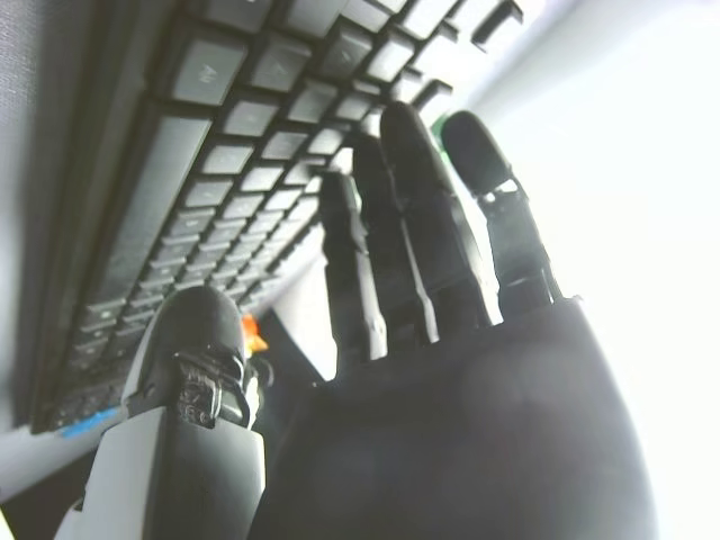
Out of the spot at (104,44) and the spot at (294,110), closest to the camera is the spot at (104,44).
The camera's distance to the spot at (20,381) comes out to 233 mm.
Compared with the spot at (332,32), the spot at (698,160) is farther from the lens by 207 mm.
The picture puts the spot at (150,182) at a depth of 120 mm.
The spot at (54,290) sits 156 mm from the camera.
